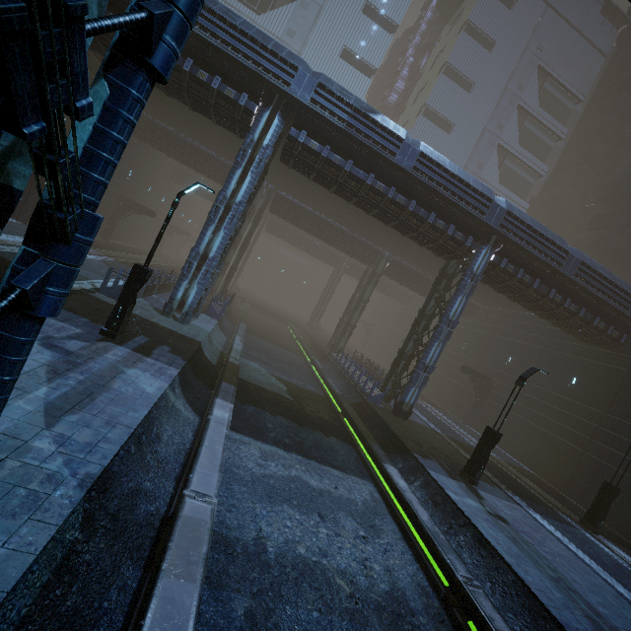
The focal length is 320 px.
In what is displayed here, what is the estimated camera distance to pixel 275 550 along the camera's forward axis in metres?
6.60

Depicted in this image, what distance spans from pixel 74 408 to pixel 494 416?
30.9 metres

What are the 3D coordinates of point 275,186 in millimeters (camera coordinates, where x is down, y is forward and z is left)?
(-12139, 29766, 3767)

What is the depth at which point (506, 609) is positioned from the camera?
25.0 feet

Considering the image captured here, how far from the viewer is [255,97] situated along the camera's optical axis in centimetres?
1494

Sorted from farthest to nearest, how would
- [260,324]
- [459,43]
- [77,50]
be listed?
[459,43] > [260,324] > [77,50]

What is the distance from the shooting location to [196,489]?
241 inches

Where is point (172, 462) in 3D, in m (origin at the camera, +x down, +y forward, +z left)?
(3.47, 7.42, 3.37)

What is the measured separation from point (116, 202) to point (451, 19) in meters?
58.3

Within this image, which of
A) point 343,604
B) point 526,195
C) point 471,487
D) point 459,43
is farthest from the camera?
point 526,195

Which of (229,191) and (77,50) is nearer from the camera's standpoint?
(77,50)

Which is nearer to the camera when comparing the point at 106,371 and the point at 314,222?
the point at 106,371

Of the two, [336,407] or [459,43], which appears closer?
[336,407]

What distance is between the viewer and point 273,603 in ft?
18.0

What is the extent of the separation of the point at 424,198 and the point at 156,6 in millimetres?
15952

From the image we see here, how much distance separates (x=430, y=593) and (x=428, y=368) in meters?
12.1

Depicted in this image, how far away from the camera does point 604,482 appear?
15188 millimetres

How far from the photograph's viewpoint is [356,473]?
1174 centimetres

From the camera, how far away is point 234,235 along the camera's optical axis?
18062 millimetres

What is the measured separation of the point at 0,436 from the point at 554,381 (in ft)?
101

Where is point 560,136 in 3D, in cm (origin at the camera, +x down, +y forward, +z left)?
(-2606, 4594, -3567)

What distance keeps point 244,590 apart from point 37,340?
7387mm

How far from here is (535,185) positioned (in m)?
49.6
